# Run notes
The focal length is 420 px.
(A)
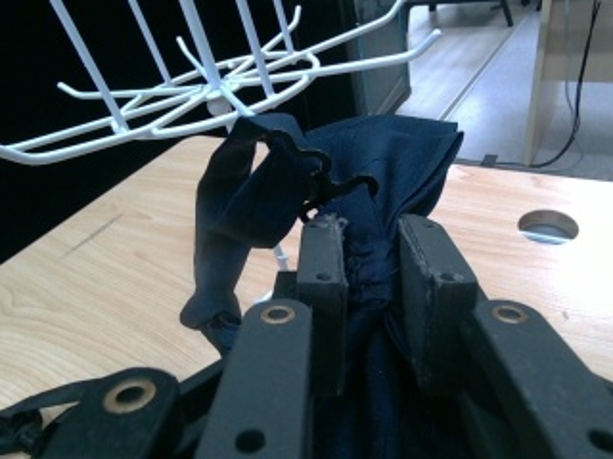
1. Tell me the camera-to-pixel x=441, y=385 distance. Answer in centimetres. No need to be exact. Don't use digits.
eight centimetres
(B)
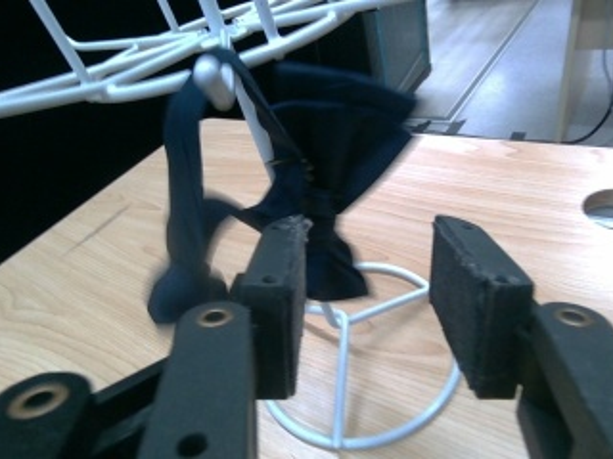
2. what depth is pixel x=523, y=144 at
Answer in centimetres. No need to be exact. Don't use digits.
thirty-nine centimetres
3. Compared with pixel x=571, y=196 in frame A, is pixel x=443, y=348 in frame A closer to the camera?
yes
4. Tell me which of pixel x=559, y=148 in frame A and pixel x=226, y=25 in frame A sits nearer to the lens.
pixel x=226, y=25 in frame A
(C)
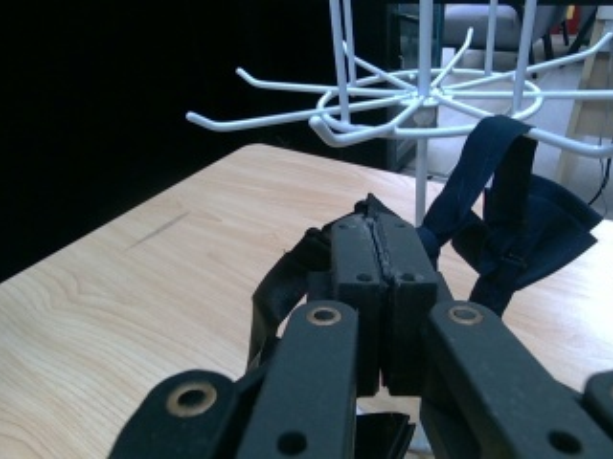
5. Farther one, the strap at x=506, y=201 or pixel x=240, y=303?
pixel x=240, y=303
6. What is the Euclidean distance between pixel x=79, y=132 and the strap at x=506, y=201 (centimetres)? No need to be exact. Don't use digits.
one hundred seven centimetres
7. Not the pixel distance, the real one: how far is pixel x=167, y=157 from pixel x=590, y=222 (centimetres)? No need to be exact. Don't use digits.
one hundred twenty centimetres
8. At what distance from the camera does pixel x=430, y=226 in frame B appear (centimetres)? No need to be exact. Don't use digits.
thirty-four centimetres
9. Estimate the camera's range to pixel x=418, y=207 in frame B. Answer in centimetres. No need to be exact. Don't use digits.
thirty-six centimetres
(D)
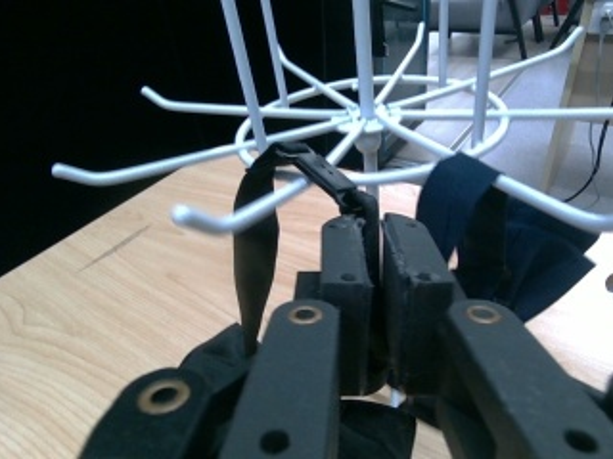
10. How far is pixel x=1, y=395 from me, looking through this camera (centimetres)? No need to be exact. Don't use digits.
thirty-three centimetres
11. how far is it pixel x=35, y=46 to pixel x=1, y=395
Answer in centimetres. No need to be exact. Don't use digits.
eighty-four centimetres
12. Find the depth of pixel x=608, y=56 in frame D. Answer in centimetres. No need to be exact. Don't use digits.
one hundred eleven centimetres
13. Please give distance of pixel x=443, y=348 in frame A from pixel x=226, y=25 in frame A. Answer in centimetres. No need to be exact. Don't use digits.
one hundred thirty-nine centimetres
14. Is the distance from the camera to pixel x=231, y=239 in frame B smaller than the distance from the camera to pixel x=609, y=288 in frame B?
no
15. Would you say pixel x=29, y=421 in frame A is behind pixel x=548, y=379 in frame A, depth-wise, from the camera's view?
yes
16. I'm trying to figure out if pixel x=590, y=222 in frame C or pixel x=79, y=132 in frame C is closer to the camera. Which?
pixel x=590, y=222 in frame C
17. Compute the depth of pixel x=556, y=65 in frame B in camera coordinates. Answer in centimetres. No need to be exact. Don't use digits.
one hundred eighty-one centimetres
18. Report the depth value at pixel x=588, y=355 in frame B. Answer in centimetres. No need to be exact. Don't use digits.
six centimetres
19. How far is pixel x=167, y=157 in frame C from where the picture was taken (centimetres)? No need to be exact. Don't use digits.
one hundred twenty-three centimetres
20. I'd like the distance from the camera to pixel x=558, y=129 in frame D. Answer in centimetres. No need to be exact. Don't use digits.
one hundred thirty-two centimetres
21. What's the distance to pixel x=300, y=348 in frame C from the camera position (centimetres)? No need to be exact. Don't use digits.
six centimetres
